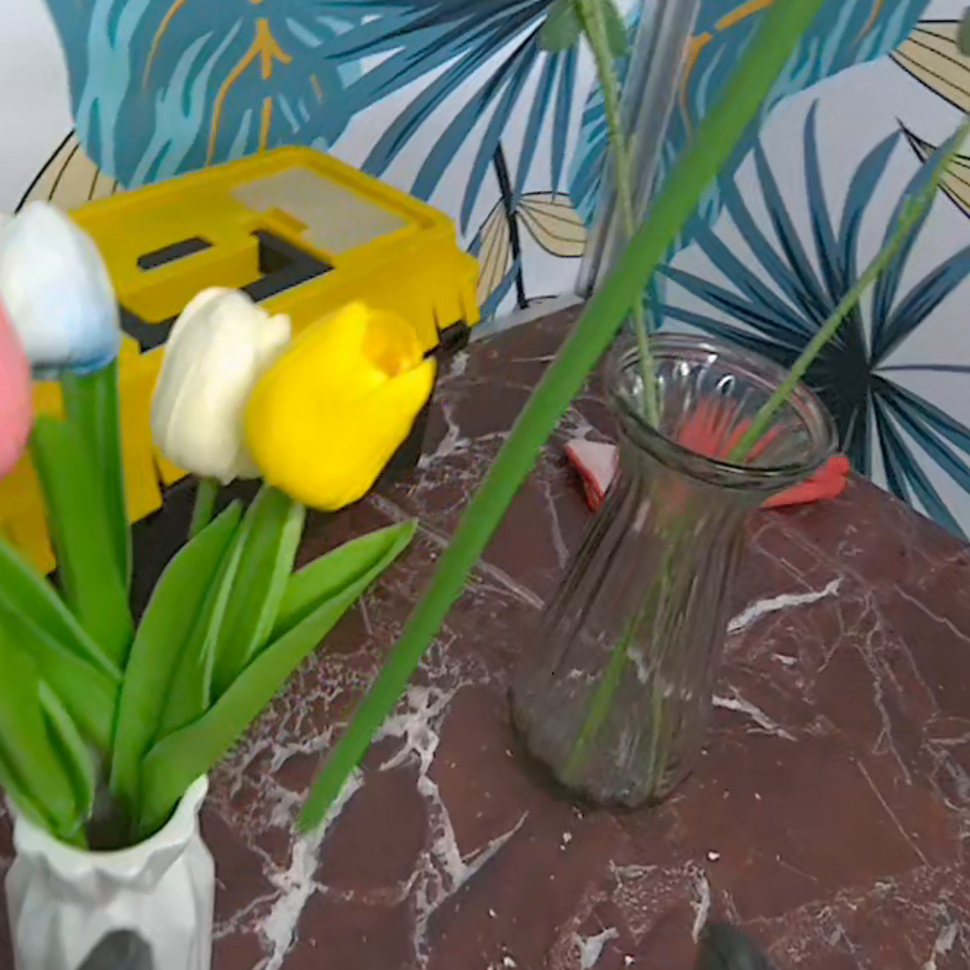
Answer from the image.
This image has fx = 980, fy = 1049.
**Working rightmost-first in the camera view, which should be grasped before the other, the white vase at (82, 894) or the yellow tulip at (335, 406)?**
the yellow tulip

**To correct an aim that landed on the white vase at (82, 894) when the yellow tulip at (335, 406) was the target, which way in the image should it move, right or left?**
right

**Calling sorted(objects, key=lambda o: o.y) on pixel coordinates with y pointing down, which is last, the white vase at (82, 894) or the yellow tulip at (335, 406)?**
the white vase

